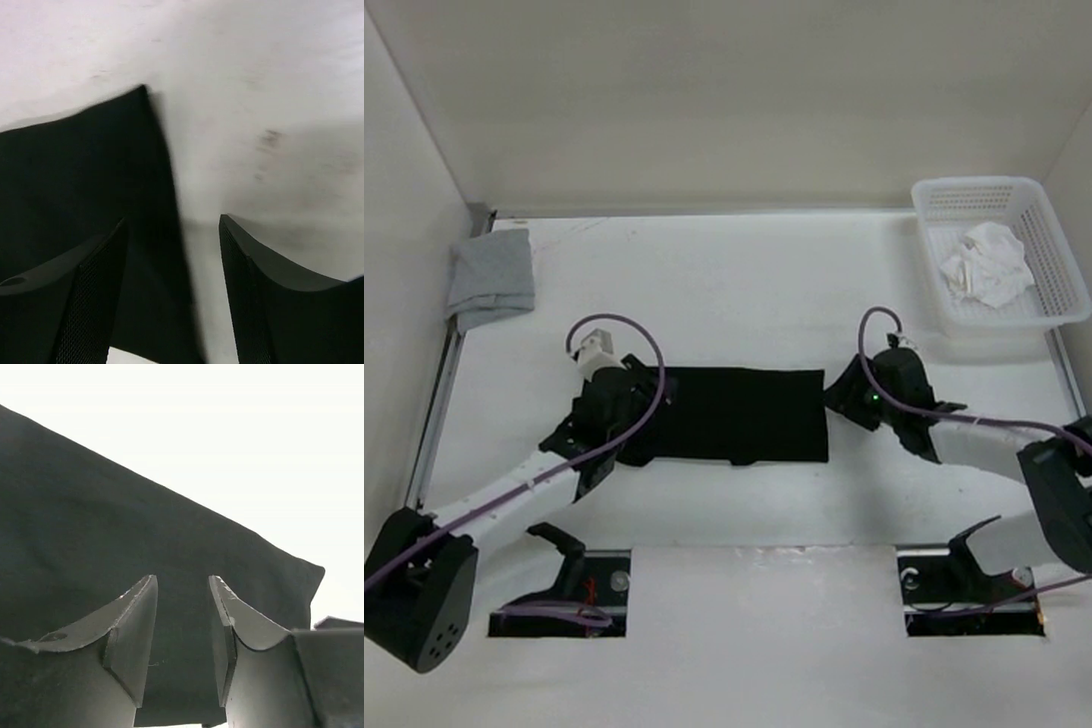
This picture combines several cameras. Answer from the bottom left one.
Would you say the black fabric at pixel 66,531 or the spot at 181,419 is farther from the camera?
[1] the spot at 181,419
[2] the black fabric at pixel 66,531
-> 1
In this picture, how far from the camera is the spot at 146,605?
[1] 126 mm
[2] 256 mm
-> 1
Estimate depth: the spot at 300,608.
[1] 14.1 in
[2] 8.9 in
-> 1
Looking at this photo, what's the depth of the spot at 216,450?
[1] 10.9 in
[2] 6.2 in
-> 1
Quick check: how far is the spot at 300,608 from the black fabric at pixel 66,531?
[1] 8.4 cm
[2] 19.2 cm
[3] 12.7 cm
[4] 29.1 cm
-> 4
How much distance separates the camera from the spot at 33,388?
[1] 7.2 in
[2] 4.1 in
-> 1
